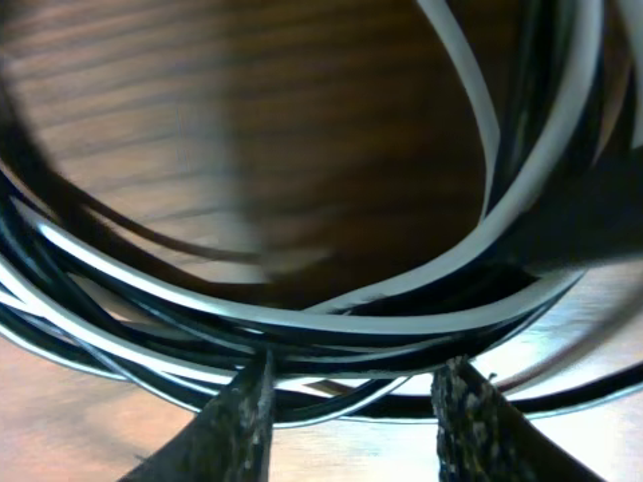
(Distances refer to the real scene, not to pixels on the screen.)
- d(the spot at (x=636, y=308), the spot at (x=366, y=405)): 6.0 centimeters
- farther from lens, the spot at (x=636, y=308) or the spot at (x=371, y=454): the spot at (x=371, y=454)
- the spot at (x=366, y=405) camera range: 10.0 centimeters
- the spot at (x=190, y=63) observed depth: 7.7 centimeters
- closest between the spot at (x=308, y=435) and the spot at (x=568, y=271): the spot at (x=568, y=271)
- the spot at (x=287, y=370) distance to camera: 9.5 centimeters
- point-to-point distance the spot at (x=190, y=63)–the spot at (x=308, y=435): 9.7 centimeters
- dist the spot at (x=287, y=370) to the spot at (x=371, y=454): 4.4 centimeters
